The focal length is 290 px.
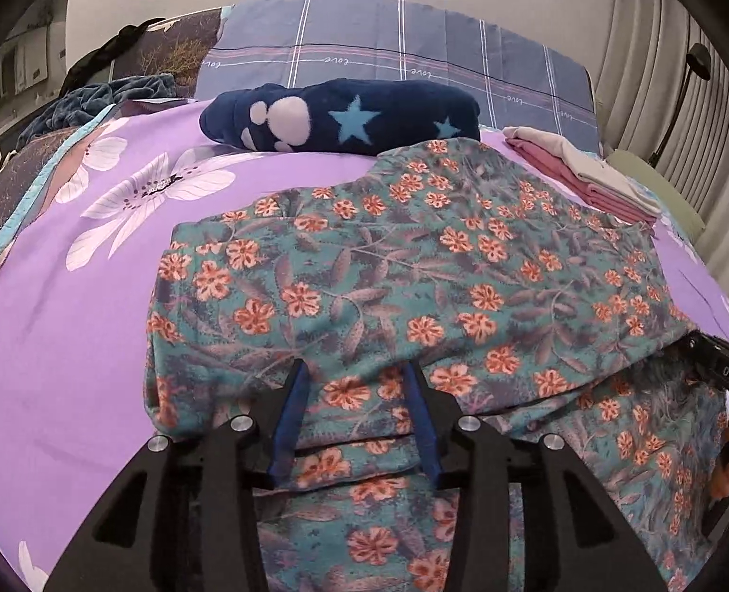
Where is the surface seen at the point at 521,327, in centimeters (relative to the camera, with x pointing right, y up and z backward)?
(8.2, -1.6, -13.6)

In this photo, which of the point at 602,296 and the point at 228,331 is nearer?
the point at 228,331

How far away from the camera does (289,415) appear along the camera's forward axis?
8.5cm

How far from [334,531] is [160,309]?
11.4cm

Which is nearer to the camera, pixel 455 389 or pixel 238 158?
pixel 455 389

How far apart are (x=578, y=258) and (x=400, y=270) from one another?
0.157m

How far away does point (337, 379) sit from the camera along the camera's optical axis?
4.42 inches

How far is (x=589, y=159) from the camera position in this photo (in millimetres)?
327

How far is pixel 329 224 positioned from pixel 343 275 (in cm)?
4.2

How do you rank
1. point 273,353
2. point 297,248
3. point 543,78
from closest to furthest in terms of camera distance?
point 273,353 < point 297,248 < point 543,78

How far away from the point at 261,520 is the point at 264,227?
0.149m

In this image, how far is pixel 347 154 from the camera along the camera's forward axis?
0.286 metres

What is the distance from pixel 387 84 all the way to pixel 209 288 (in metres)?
0.279

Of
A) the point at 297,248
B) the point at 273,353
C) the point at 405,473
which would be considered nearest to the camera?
the point at 405,473

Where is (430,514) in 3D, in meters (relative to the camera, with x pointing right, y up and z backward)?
(0.023, -0.074, -0.077)

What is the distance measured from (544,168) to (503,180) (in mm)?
231

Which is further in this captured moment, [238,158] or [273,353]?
[238,158]

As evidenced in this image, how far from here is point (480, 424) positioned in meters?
0.077

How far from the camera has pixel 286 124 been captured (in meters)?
0.290

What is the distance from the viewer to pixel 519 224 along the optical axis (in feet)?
0.677

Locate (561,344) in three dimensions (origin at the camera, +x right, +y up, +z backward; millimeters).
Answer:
(108, -26, -132)

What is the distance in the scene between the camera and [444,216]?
0.202 metres

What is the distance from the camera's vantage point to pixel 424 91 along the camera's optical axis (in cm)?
24.2
